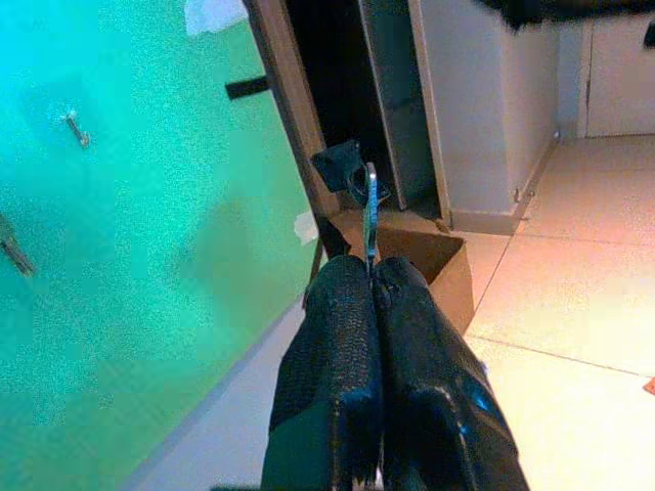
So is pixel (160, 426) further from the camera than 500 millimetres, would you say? No.
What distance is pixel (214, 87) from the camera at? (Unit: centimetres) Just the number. 44.2
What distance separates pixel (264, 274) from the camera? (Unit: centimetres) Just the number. 52.2
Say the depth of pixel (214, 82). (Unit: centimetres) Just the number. 44.1
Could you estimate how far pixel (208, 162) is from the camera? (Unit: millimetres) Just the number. 443
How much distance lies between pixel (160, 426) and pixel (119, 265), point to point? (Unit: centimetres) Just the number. 17.5
